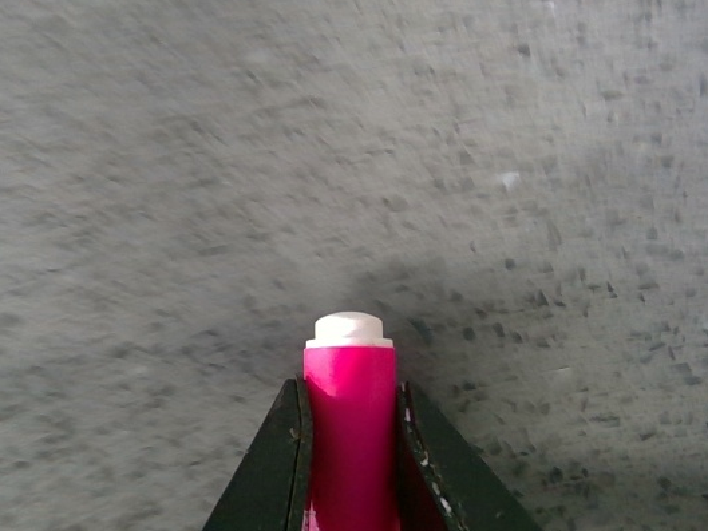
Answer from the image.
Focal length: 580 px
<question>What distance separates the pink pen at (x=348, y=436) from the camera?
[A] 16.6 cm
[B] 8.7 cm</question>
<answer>B</answer>
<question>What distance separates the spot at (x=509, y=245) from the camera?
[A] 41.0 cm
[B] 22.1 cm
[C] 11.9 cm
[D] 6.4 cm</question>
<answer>C</answer>
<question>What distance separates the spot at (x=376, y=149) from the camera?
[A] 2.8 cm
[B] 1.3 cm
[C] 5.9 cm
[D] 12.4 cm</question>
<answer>D</answer>
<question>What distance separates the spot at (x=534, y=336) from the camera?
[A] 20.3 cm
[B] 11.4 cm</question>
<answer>B</answer>
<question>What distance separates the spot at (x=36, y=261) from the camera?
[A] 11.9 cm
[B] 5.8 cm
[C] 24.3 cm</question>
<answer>A</answer>
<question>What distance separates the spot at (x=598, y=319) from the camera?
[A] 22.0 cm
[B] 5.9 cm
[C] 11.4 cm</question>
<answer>C</answer>
